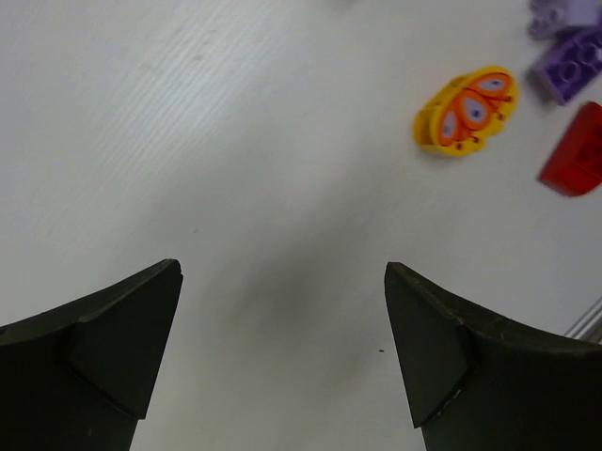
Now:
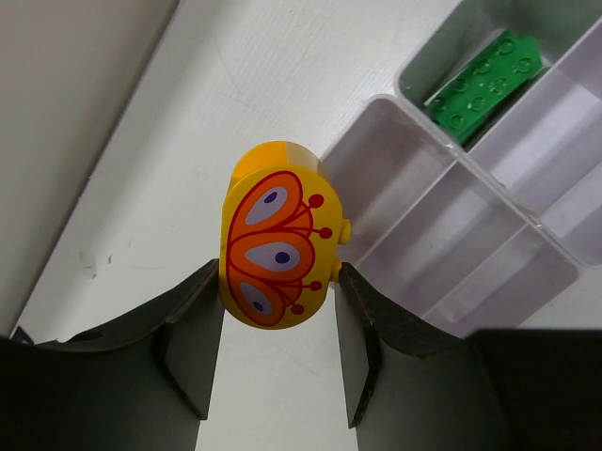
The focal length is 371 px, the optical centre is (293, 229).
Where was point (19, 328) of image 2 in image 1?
out of view
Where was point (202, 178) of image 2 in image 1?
out of view
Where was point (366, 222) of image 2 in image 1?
out of view
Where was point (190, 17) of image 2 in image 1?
out of view
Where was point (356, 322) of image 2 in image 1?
on the gripper
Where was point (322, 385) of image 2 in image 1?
[165, 87]
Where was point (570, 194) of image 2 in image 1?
out of view
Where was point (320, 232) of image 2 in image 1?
moved
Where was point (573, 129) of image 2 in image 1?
out of view
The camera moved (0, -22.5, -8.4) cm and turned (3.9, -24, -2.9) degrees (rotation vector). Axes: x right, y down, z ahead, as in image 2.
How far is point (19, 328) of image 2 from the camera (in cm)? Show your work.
Same point in image 1: out of view, so can't triangulate
Estimated depth ≈ 48.4 cm
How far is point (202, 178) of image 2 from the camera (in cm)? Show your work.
Same point in image 1: out of view, so can't triangulate
Estimated depth ≈ 35.8 cm
